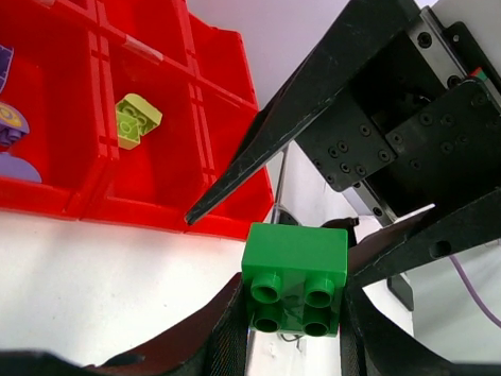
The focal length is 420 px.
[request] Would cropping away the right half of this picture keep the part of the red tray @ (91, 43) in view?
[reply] yes
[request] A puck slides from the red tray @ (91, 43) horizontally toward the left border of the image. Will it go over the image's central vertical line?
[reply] no
